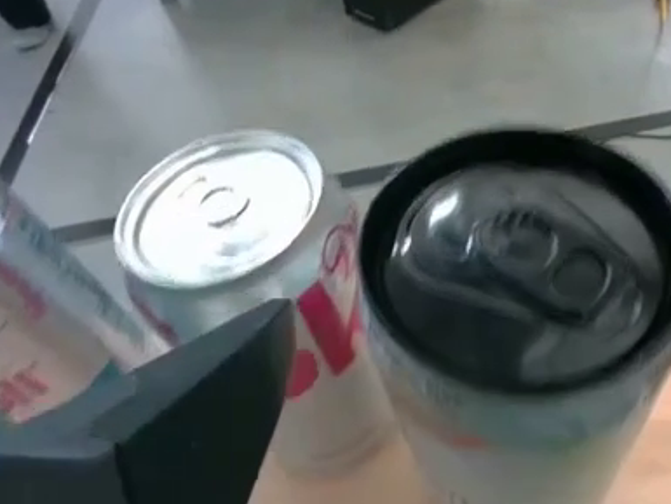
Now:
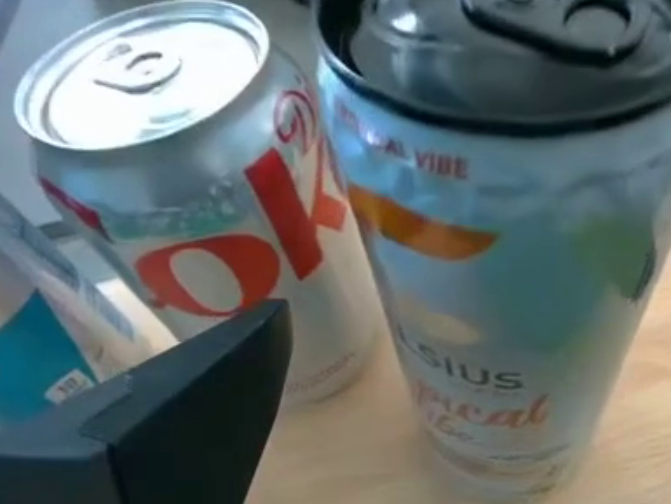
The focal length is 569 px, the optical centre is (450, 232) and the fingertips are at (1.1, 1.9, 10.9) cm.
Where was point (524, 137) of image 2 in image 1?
[505, 393]
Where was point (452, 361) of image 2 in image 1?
[455, 494]
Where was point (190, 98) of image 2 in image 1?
[255, 231]
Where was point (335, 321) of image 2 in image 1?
[360, 407]
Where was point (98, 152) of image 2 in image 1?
[179, 290]
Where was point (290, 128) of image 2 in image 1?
[334, 260]
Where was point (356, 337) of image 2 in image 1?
[379, 416]
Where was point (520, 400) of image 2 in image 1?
out of view
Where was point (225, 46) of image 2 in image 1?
[285, 180]
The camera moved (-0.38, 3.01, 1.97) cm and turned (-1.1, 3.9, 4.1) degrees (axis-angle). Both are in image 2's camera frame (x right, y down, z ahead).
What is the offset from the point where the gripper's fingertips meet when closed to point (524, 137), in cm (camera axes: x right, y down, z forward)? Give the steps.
Match in image 1: (505, 393)
Lens distortion: small
Without the rotation = (505, 393) rotated by (1.1, -3.9, -4.1) degrees = (477, 378)
Shift in y = 378 - 137 = 241 px
Pixels from centre = 378 - 232 = 146 px
Depth = (focal length * move down - pixels from centre * move ahead) / shift = (569 * 3.01 - 146 * 1.97) / 241 = (1712.69 - 287.62) / 241 = 1425.07 / 241 = 5.9 cm
Right of the camera = (x - centre x) * depth / focal length = (524 - 450) * 5.9 / 569 = 0.8 cm
Down from the camera = (y - centre y) * depth / focal length = (137 - 232) * 5.9 / 569 = -1.0 cm
From the fingertips = (right, down, depth) - fingertips = (0.8, -1.0, 5.9) - (1.1, 1.9, 10.9) = (-0.3, -2.9, -5.0) cm
If I closed now, would that point be between the fingertips? no
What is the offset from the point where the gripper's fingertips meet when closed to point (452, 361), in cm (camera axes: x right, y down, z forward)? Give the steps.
Match in image 1: (455, 494)
Lens distortion: small
Without the rotation = (455, 494) rotated by (1.1, -3.9, -4.1) degrees = (435, 481)
Shift in y = 481 - 361 = 120 px
Pixels from centre = 481 - 232 = 249 px
Depth = (focal length * move down - pixels from centre * move ahead) / shift = (569 * 3.01 - 249 * 1.97) / 120 = (1712.69 - 490.53) / 120 = 1222.16 / 120 = 10.2 cm
Right of the camera = (x - centre x) * depth / focal length = (452 - 450) * 10.2 / 569 = 0.0 cm
Down from the camera = (y - centre y) * depth / focal length = (361 - 232) * 10.2 / 569 = 2.3 cm
From the fingertips = (right, down, depth) - fingertips = (0.0, 2.3, 10.2) - (1.1, 1.9, 10.9) = (-1.1, 0.4, -0.7) cm
If I closed now, would that point be between the fingertips? yes
